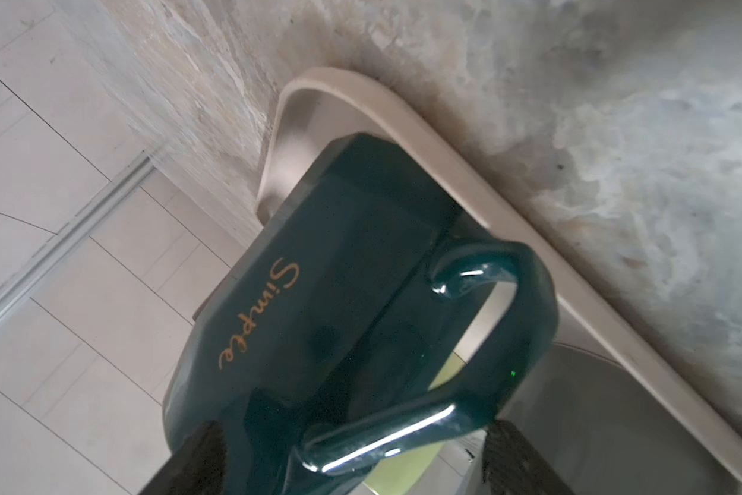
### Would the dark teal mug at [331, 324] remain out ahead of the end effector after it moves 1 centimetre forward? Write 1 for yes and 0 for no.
1

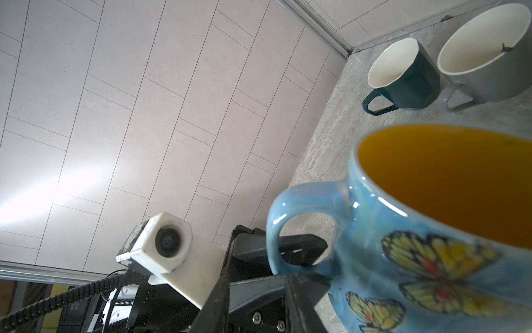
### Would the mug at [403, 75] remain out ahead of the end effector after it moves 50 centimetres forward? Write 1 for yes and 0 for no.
0

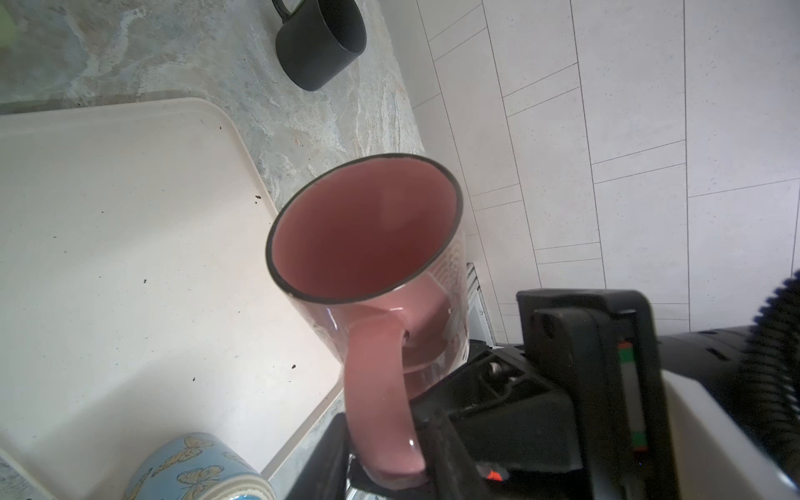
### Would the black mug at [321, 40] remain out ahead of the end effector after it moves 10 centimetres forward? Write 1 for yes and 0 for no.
1

